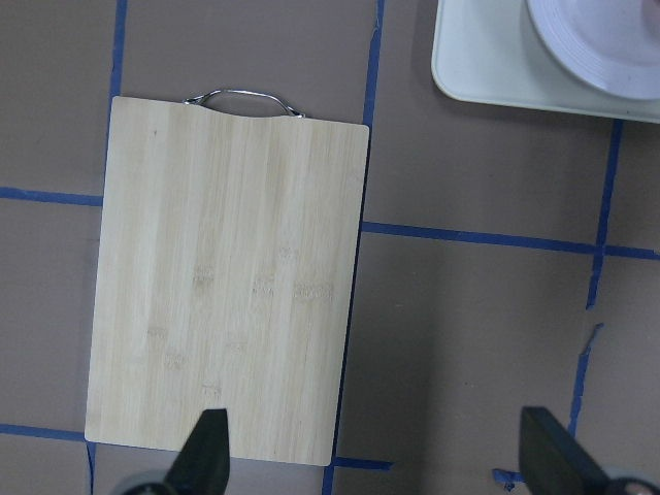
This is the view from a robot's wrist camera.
<question>The gripper should point straight at the bamboo cutting board at (232, 211). How far must it move in each in-plane direction in inches? Answer in a sentence.</question>
<answer>Move the gripper 4.3 inches to the left and 2.3 inches up.</answer>
<question>How far away along the pointing direction is the bamboo cutting board at (232, 211) from the gripper fingertips in inches? Tell me briefly.</question>
<answer>Still 11.8 inches.</answer>
